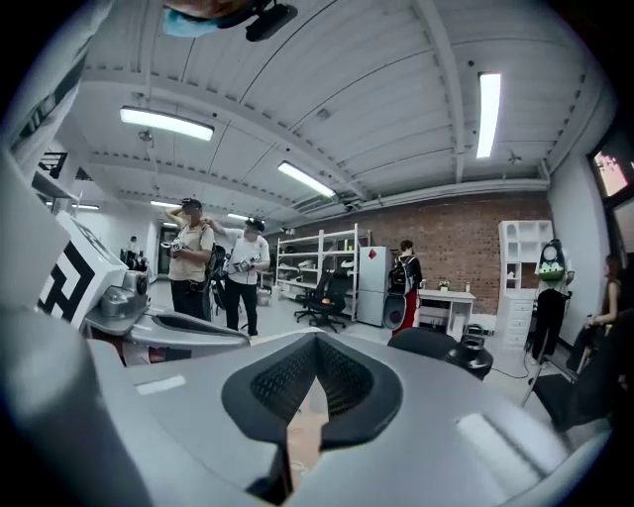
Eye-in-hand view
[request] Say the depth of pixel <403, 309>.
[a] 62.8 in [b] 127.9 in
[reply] [a] 62.8 in
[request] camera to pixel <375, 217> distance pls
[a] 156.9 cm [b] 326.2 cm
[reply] [b] 326.2 cm
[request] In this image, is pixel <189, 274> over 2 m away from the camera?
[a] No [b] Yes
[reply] [a] No
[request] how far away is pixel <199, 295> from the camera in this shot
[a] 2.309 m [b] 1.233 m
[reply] [b] 1.233 m
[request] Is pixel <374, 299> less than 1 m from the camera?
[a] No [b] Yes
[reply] [a] No
